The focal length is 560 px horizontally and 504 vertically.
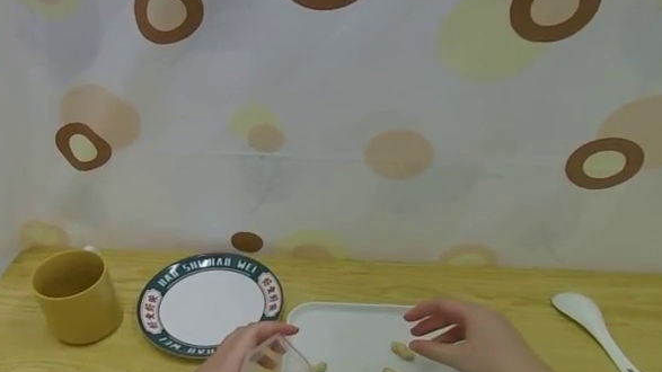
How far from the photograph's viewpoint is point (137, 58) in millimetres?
560

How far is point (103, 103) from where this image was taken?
1.965ft

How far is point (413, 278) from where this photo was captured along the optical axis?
746 mm

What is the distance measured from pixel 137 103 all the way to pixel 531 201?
0.46 meters

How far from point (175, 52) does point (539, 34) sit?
0.35 metres

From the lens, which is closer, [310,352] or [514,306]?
[310,352]

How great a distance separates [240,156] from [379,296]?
0.26 metres

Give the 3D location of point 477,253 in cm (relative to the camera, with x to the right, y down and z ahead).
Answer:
(18.3, 9.5, 74.5)

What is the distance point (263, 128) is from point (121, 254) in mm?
306

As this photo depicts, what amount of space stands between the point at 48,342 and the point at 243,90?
15.66 inches

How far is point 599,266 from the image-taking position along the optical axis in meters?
0.74

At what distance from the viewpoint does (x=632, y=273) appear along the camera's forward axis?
2.434 ft

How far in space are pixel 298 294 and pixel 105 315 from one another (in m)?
0.24

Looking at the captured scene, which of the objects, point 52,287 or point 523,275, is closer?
point 52,287

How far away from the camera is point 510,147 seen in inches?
24.82

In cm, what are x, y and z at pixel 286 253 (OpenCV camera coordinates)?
(-6.1, 10.2, 75.9)

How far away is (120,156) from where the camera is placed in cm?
65.1

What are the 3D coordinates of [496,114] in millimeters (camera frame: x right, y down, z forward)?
(167, -81, 606)

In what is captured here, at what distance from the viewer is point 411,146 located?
0.63 m

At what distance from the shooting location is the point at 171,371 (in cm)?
59.5
